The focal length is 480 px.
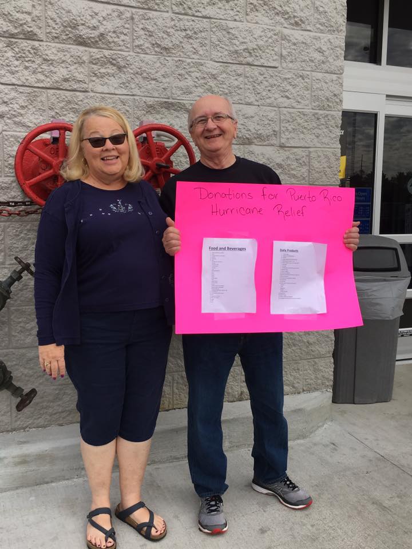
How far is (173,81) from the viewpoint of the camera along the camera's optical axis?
114 inches

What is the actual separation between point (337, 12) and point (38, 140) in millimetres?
2117

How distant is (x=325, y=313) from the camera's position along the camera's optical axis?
7.62 ft

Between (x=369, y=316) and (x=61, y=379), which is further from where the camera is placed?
(x=369, y=316)

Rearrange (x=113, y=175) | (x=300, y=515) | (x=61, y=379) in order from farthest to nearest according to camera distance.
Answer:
(x=61, y=379), (x=300, y=515), (x=113, y=175)

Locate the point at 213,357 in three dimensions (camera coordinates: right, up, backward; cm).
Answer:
(3, -38, -224)

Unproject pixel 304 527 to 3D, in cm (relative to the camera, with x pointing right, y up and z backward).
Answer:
(47, -120, -229)

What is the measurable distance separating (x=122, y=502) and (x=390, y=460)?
1.64m

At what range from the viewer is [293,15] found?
308 cm

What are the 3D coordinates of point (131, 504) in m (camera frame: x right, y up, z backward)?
(-0.35, -1.08, -2.26)

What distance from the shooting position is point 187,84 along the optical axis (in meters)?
2.93

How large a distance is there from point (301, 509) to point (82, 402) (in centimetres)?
124

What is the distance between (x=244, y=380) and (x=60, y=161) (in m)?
1.84

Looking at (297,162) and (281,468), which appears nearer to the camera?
(281,468)

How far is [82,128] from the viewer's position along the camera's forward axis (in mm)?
1992

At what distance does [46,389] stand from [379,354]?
2.39 metres

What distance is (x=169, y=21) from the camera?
2836mm

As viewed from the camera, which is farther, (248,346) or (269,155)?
(269,155)

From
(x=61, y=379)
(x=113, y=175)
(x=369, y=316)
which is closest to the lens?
(x=113, y=175)

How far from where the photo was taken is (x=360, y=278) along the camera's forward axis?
338 cm

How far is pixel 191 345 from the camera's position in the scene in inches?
89.0

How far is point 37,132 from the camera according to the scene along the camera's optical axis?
95.9 inches

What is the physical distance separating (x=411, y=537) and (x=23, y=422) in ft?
7.05
